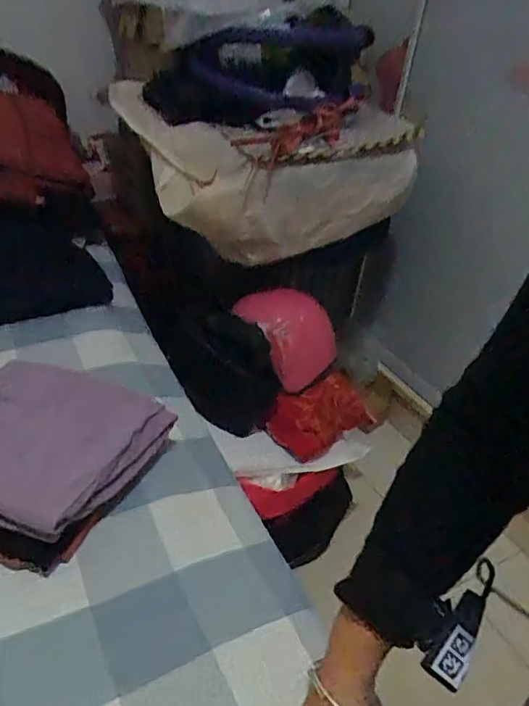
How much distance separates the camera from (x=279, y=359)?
3.493 ft

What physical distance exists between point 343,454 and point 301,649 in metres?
0.569

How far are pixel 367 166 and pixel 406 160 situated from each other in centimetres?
7.7

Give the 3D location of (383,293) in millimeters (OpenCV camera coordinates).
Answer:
(317, -159, 1415)

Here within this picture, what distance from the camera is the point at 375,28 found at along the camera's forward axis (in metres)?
1.102

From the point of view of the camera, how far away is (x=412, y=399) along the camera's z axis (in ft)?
5.064

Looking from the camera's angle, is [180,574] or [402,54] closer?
[180,574]

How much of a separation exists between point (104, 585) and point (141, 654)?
3.23 inches

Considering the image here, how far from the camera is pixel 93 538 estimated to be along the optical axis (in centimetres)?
61.7

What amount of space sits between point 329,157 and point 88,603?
0.869m

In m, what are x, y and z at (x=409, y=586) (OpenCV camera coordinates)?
(0.118, 0.190, 0.435)

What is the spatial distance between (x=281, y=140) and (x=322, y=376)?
1.556ft

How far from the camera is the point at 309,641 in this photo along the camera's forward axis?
1.852 ft

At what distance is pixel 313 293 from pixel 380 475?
55.8 centimetres

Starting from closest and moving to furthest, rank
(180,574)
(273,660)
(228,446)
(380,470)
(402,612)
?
(402,612) → (273,660) → (180,574) → (228,446) → (380,470)

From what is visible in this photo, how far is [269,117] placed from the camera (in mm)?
1012

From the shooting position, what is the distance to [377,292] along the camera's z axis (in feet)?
4.605

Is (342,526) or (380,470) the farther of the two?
(380,470)

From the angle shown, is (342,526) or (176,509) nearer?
(176,509)

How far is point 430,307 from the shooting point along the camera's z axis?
59.90 inches

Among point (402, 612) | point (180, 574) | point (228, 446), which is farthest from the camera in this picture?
point (228, 446)

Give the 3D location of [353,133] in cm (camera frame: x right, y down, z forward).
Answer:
(18.3, -45.3, 109.8)

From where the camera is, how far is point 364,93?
1.128 m
